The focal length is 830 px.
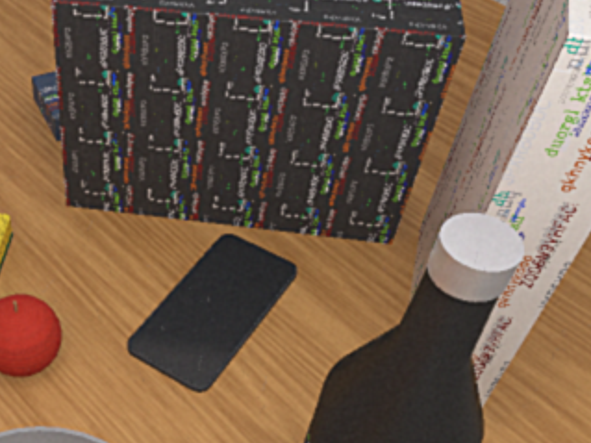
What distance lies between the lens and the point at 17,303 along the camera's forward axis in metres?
0.576

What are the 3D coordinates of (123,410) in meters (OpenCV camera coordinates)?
(-0.124, 0.138, 0.593)

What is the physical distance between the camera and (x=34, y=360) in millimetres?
569

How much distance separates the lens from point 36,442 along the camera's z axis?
0.514 metres

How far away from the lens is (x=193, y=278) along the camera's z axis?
0.683 m

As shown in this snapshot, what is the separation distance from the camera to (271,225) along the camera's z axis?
74.2 cm

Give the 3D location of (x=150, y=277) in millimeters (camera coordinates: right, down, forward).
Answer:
(-120, 46, 688)

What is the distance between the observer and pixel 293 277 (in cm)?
70.3

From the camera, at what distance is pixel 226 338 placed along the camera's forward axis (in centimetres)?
64.5

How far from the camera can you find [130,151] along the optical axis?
27.02 inches

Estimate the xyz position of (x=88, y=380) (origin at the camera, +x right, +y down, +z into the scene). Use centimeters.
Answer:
(-15.4, 11.9, 60.6)

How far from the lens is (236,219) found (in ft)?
2.423
